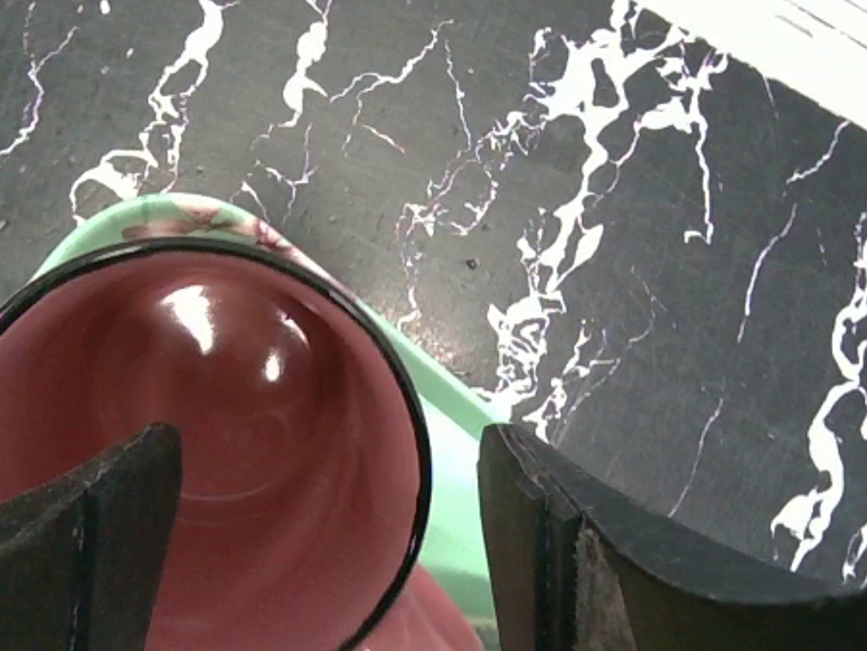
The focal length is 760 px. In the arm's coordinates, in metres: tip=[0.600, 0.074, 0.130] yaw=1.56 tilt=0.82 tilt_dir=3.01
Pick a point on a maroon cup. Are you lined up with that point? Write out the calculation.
Maroon cup: pixel (234, 363)
Where the gripper would land, going straight down: (308, 400)
Offset right in the picture ≈ -0.019 m
Offset up in the picture ≈ 0.010 m
Picture right, in the arm's axes = (cos(yaw), sin(yaw)) = (cos(1.56), sin(1.56)) = (0.011, 1.000)
Picture up, in the arm's axes = (-sin(yaw), cos(yaw)) = (-1.000, 0.011)
Move = offset right × picture right + offset up × picture up = -0.019 × (0.011, 1.000) + 0.010 × (-1.000, 0.011) = (-0.010, -0.019) m
New position = tip + move = (0.600, 0.074) + (-0.010, -0.019) = (0.590, 0.055) m
Distance to move = √((-0.010)² + (-0.019)²) = 0.021 m
Lined up (within 0.02 m)? 0.021 ≥ 0.02, so no
